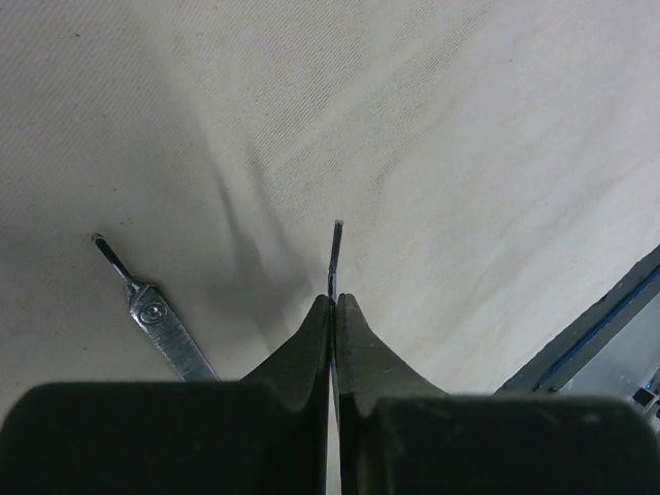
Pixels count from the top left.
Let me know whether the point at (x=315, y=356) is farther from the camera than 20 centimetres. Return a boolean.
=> false
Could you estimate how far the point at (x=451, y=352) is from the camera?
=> 24.6 centimetres
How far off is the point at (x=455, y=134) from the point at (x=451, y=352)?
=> 13.5 centimetres
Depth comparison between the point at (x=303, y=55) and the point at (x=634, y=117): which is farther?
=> the point at (x=634, y=117)
